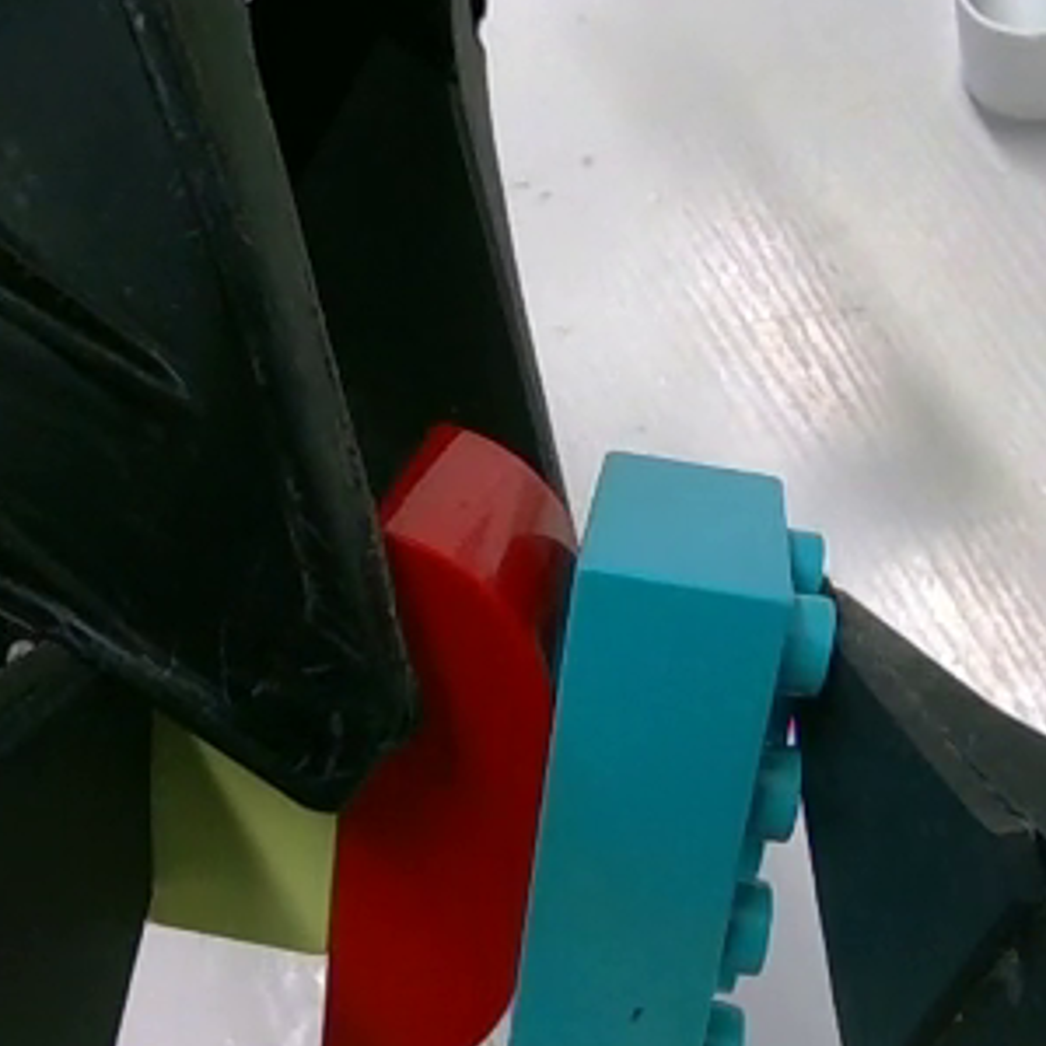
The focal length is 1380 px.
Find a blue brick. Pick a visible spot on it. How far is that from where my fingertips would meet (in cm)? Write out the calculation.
Where the fingertips would meet: pixel (483, 621), depth ≈ 14.9 cm
Blue brick: pixel (697, 610), depth ≈ 11.8 cm
Ahead = object depth - fingertip depth = 11.8 - 14.9 = -3.1 cm
Right of the fingertips ≈ 2.0 cm
Down from the fingertips ≈ -0.5 cm
Total distance = sqrt(ahead^2 + right^2 + down^2) = sqrt((-3.1)^2 + 2.0^2 + (-0.5)^2) = 3.7 cm
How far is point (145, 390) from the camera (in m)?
0.11
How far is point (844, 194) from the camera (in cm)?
36.9
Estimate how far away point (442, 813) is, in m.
0.13
